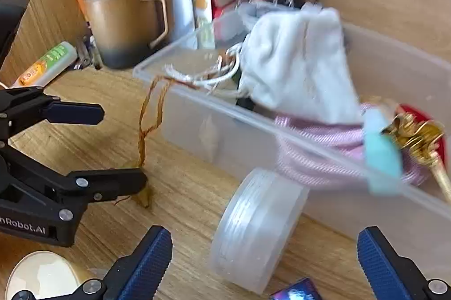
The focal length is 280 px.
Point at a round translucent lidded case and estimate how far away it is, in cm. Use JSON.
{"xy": [259, 233], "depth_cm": 12.6}
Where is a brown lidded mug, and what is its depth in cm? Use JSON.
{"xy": [125, 15], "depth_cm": 24.9}
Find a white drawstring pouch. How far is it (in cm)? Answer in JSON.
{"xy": [298, 64], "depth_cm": 19.4}
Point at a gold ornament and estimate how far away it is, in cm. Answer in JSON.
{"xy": [419, 130], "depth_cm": 14.7}
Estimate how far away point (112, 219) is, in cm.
18.1
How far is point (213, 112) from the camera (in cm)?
15.3
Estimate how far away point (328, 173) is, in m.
0.137
